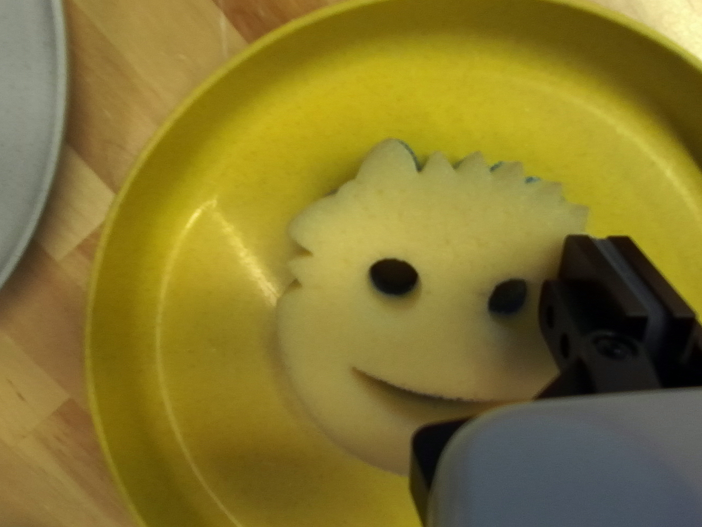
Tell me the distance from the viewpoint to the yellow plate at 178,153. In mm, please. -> The camera is 186 mm from the yellow plate at 178,153.
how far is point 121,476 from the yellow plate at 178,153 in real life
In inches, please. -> Somewhere around 4.5 in.
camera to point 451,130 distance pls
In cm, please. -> Estimated at 19.4 cm.
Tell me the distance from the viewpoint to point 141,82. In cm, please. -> It's roughly 19.8 cm from the lens.
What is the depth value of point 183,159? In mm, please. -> About 190 mm from the camera.
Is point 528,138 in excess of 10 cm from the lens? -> yes
